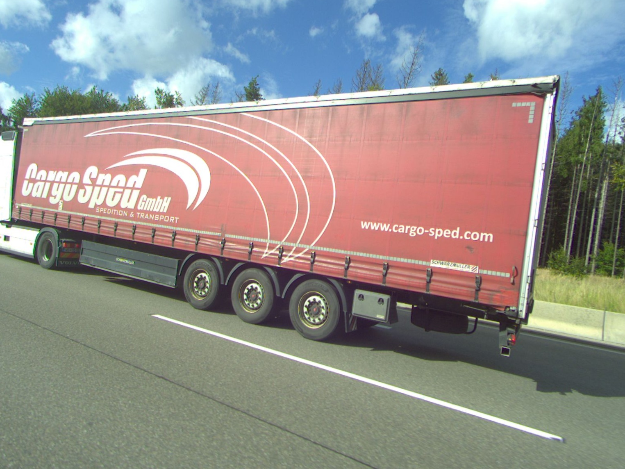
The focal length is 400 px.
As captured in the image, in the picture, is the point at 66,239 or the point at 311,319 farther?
the point at 66,239

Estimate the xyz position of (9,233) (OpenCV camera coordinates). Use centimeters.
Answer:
(-912, -2, 1194)

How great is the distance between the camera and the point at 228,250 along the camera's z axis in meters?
7.61

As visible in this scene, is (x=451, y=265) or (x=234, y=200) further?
(x=234, y=200)

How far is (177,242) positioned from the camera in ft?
27.3

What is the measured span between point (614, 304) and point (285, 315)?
1286 centimetres

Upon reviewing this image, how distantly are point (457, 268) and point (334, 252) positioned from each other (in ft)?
6.63

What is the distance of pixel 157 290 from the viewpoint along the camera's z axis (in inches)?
384

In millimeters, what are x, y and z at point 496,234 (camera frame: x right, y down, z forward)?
(2418, 9, 5374)

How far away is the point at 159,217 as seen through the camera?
8639mm

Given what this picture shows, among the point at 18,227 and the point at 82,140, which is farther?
the point at 18,227

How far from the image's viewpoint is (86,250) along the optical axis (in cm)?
1013

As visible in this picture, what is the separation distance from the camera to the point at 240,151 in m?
7.68

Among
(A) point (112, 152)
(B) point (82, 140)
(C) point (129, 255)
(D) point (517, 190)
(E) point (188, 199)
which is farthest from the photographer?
(B) point (82, 140)

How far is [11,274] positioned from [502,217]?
10.3m

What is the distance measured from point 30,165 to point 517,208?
1278 centimetres

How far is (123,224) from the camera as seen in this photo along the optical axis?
30.3 feet

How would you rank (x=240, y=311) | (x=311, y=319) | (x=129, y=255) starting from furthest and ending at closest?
(x=129, y=255)
(x=240, y=311)
(x=311, y=319)

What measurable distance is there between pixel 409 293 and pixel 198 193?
4.60 m

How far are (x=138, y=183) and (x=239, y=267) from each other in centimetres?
340

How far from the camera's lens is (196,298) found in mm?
9277

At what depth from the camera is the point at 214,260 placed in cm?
851

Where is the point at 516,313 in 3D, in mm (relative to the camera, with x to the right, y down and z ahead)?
(2708, 1012, 5430)
